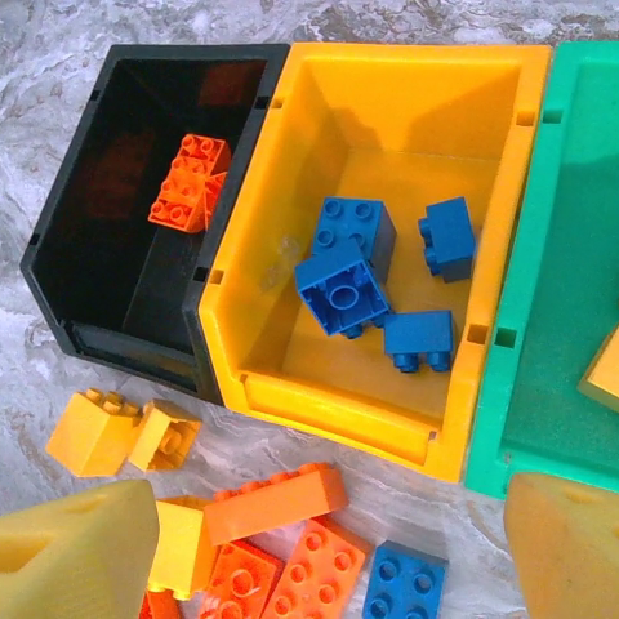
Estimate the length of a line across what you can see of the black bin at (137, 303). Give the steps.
Real size ≈ 18.2 cm
Edge pixels: (113, 367), (176, 45)
Size in the image = sqrt((176 - 113)^2 + (367 - 45)^2) = 328 px
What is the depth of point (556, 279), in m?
0.248
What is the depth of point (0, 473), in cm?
33.7
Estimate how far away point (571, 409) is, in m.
0.231
